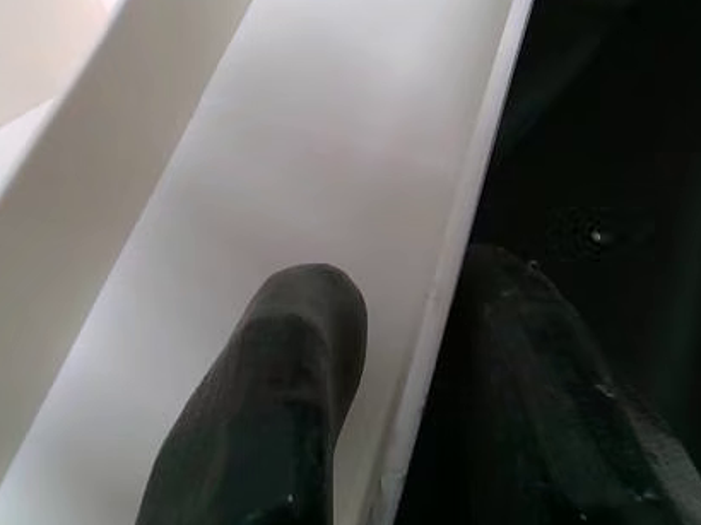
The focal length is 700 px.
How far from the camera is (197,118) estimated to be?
15.3 cm

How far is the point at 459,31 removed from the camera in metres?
0.158

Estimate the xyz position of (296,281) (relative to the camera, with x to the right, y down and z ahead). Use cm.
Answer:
(-0.7, 0.2, 8.9)

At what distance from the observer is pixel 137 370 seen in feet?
0.408

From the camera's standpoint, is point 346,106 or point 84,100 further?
point 346,106

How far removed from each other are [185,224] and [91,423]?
1.66 inches

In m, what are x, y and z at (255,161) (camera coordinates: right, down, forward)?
(-0.020, -0.022, 0.148)

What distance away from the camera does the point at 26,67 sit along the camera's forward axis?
148 mm

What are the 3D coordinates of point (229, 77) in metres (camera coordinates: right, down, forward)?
(-0.028, -0.043, 0.159)

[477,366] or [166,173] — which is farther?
[166,173]

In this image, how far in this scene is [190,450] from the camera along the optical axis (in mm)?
64

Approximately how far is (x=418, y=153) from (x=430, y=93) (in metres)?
0.017

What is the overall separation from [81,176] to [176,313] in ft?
0.099

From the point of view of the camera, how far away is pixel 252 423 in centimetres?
6.3

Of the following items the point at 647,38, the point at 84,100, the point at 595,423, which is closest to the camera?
the point at 595,423

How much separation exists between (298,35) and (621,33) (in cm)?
7.4

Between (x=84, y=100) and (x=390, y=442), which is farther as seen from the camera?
(x=84, y=100)

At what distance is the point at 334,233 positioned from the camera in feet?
0.445

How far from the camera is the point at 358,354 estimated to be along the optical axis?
88mm

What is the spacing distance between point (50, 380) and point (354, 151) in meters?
0.075

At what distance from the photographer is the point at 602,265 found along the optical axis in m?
0.125

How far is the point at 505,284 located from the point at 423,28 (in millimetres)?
101

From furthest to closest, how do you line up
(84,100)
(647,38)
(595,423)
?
(647,38) → (84,100) → (595,423)
